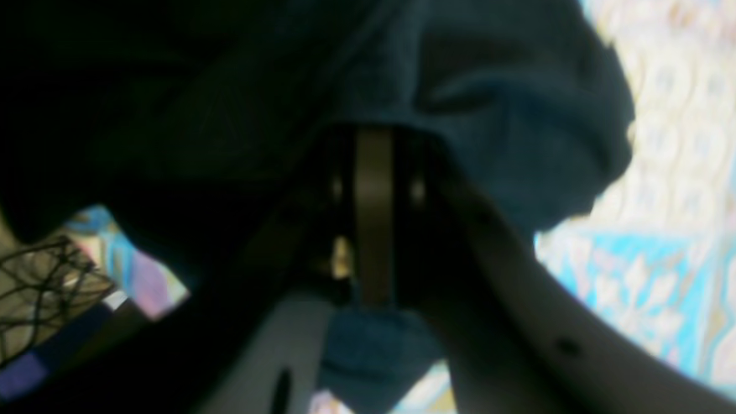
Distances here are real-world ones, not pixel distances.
Query: What distance is there between the spot at (504, 337) and the spot at (688, 236)? Roughly is fine.
Result: approximately 22 centimetres
Query: Compute the norm of the vector from the spot at (676, 17) to the spot at (647, 143). Roughly is fine.
Result: approximately 6 centimetres
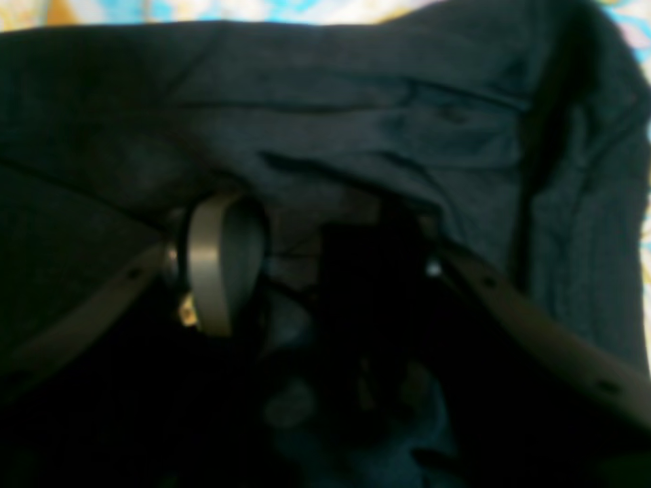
Query: What distance is there between the spot at (270, 160) and the spot at (36, 285)? Roughly is fine.
Result: approximately 8 centimetres
Query: Compute the norm of the vector from the spot at (296, 224) to the spot at (260, 160). Roughly is fine.
Result: approximately 2 centimetres
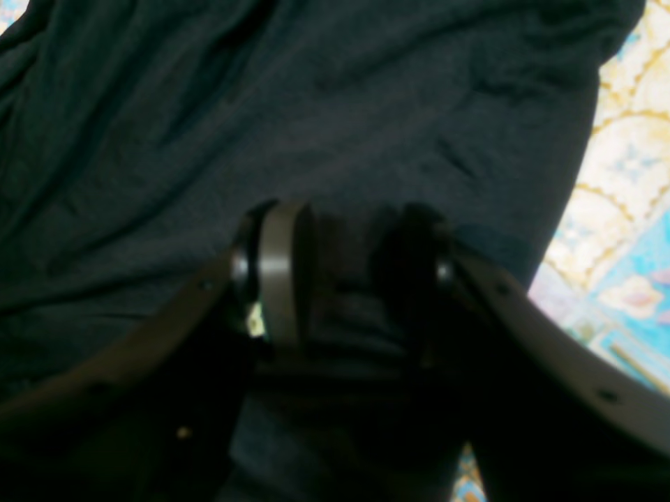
Query: What distance is there between the spot at (39, 422) and the spot at (462, 200)? Roughly is fine.
Result: approximately 11 centimetres
Query: Compute the norm of the vector from the spot at (606, 166) to the spot at (199, 293). Roughly is fine.
Result: approximately 13 centimetres
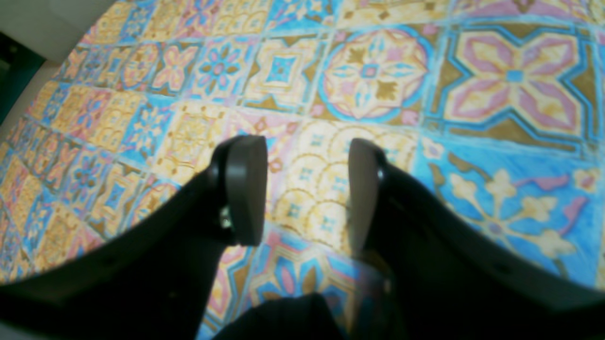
Query: What distance is there between the spot at (564, 297) and the spot at (587, 46)? Roughly is fine.
Result: approximately 17 centimetres
Query: Compute the norm of the vector from the spot at (368, 293) to the spot at (189, 92). Roughly is fine.
Result: approximately 28 centimetres
